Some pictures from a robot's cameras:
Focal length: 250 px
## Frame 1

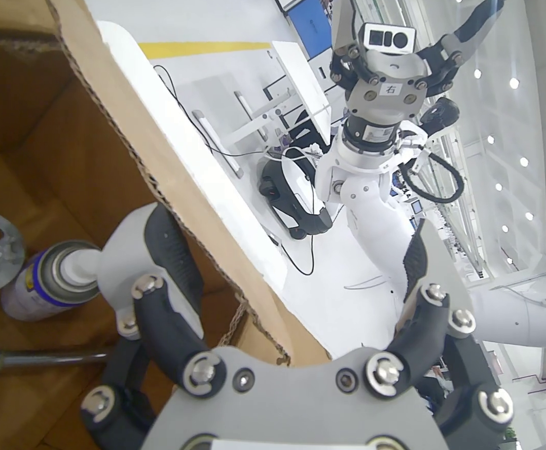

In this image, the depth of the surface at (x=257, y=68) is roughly 2.8 meters.
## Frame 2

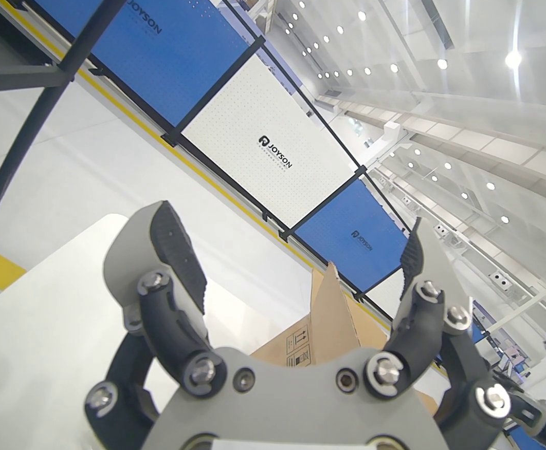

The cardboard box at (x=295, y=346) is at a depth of 0.4 meters.
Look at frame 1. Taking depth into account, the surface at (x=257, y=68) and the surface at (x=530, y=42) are 7.8 meters apart.
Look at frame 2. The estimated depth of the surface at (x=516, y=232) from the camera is 7.5 meters.
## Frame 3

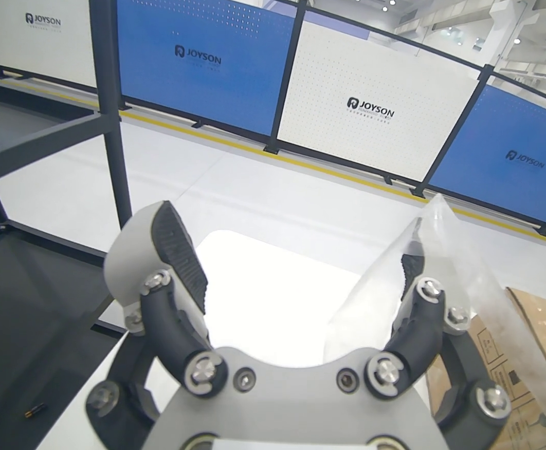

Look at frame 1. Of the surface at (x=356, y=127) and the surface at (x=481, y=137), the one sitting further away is the surface at (x=481, y=137).
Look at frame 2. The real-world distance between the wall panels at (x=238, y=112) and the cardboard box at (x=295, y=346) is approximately 2.1 meters.
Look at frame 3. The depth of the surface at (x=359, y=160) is 2.2 meters.
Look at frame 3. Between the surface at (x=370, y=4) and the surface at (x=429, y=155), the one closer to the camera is the surface at (x=429, y=155).
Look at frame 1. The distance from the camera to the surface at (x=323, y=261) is 2.4 meters.
